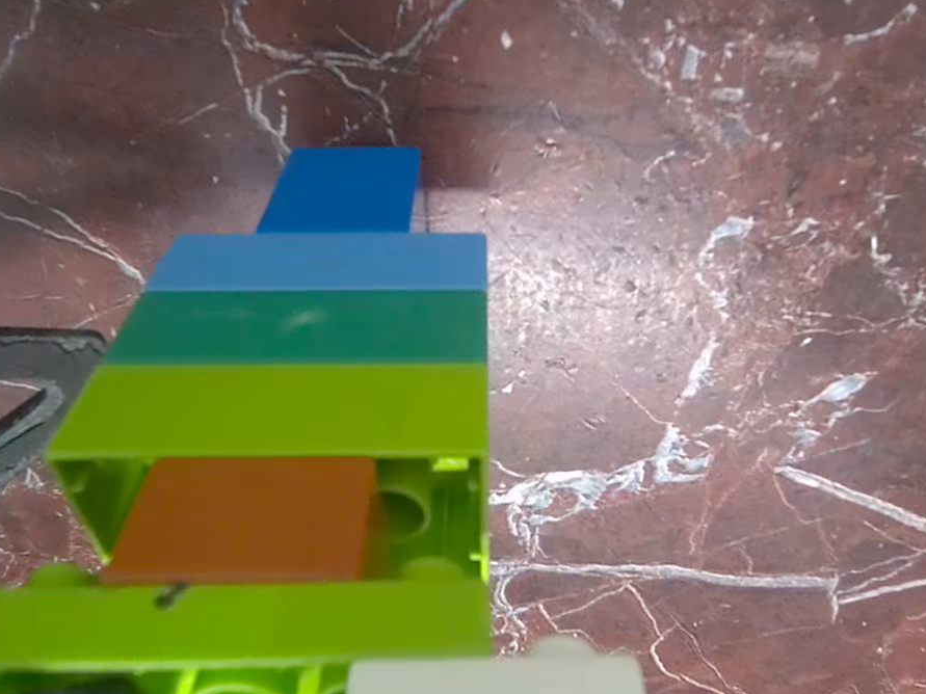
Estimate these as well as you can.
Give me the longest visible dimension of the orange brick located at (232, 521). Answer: about 3.3 cm
